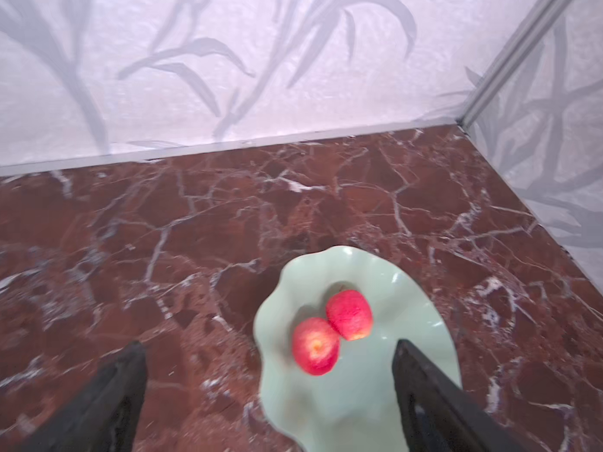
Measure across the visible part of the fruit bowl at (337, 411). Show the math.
Real size ~ 22.4 cm
Edge pixels: (261, 358), (452, 341)
Size in pixels = sqrt((452 - 261)**2 + (358 - 341)**2) = 192 px
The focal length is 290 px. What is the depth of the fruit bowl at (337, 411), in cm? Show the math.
Distance = focal length * real size / size in pixels = 290 * 22.4 / 192 = 33.8 cm
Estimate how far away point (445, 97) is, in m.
0.67
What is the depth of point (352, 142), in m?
0.60
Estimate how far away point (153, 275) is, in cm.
40.3
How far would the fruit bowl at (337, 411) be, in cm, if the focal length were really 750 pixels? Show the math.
Distance = focal length * real size / size in pixels = 750 * 22.4 / 192 = 87.5 cm
